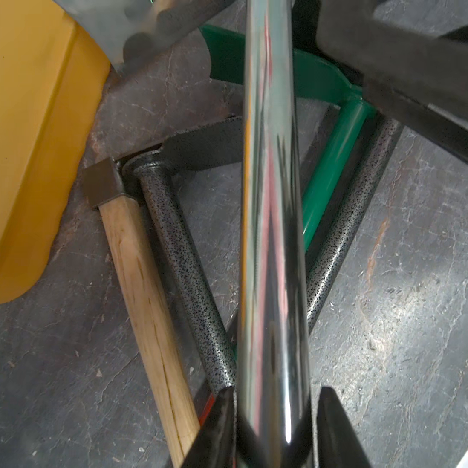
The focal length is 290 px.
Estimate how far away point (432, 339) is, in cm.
24.4
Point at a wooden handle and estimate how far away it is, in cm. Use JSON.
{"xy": [135, 267], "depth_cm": 21.1}
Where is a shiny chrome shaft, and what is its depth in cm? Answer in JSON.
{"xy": [275, 432], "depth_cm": 7.4}
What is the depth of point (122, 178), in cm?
21.7
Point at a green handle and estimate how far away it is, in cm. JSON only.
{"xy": [357, 111], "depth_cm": 22.8}
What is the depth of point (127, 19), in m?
0.184
